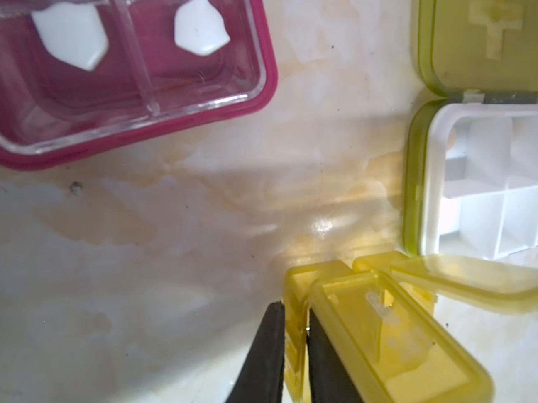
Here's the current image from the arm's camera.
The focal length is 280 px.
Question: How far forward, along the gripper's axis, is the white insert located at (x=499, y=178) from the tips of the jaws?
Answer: Around 0.042m

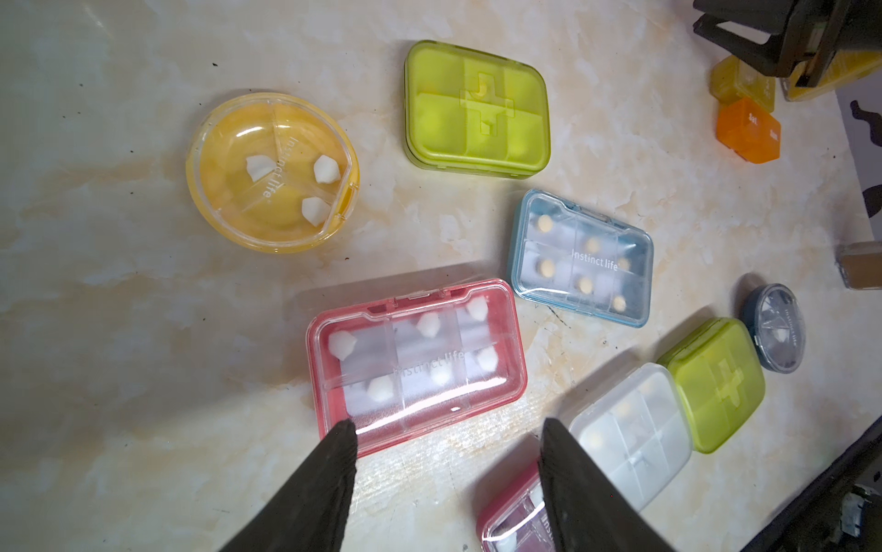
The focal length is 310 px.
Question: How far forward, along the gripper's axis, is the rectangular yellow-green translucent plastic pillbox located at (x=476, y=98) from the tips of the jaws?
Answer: Around 0.152m

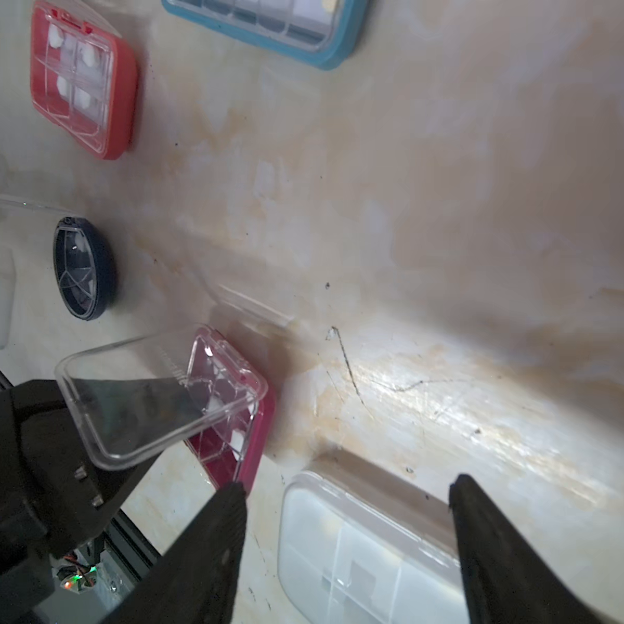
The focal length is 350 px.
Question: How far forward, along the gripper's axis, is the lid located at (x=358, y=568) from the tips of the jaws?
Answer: Around 0.025m

